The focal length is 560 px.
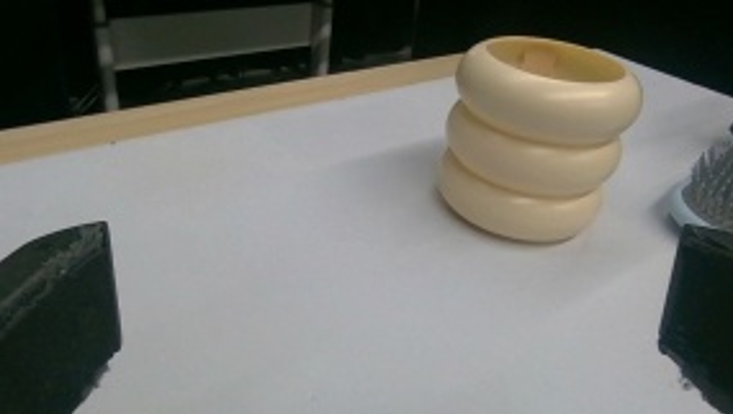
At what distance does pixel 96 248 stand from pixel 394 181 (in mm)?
311

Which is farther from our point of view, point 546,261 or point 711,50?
point 711,50

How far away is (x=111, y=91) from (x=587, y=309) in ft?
5.110

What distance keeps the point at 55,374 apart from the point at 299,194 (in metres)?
0.291

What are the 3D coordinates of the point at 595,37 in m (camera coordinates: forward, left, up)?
(1.452, -0.583, 0.435)

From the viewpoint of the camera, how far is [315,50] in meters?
1.920

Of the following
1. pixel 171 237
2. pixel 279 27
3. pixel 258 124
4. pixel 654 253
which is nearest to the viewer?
pixel 171 237

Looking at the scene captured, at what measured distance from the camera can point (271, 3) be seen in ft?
5.930

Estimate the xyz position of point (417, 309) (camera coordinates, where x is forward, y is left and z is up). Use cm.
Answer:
(28.0, -2.5, -5.1)

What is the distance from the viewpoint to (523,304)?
0.964 feet

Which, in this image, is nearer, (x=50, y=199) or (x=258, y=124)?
(x=50, y=199)

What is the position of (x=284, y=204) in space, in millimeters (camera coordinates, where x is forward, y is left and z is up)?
(344, 51, 2)

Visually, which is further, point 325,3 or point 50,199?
point 325,3

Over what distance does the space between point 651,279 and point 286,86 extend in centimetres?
37.0

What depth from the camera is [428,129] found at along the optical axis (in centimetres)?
45.6

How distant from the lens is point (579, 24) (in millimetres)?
1483

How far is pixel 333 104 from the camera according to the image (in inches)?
18.80

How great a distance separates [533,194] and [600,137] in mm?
45

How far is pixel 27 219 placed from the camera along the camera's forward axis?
301 mm

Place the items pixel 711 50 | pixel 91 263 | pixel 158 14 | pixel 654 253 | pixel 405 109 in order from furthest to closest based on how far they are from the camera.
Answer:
pixel 158 14 → pixel 711 50 → pixel 405 109 → pixel 654 253 → pixel 91 263

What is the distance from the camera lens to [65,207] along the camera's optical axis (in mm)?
316

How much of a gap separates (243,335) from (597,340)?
17.2 cm

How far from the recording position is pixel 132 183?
34.4cm
